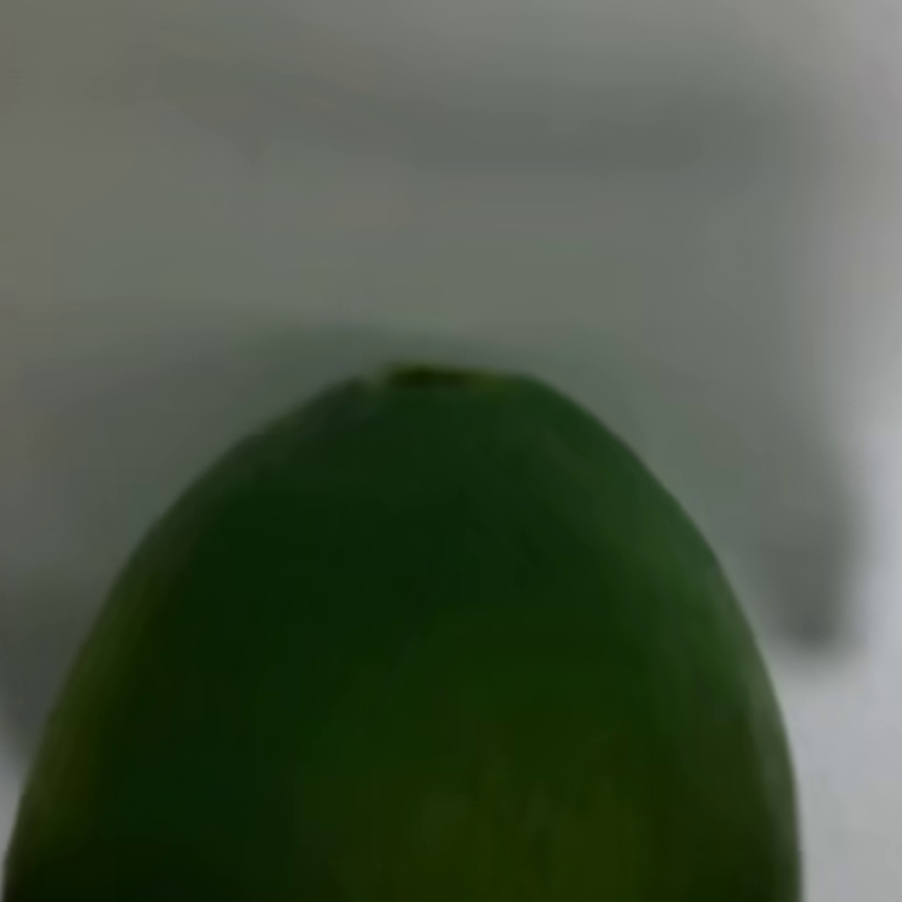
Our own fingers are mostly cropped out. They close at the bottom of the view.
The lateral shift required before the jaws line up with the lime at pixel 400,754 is 6 mm to the left.
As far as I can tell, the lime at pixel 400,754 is 97 mm from the camera.
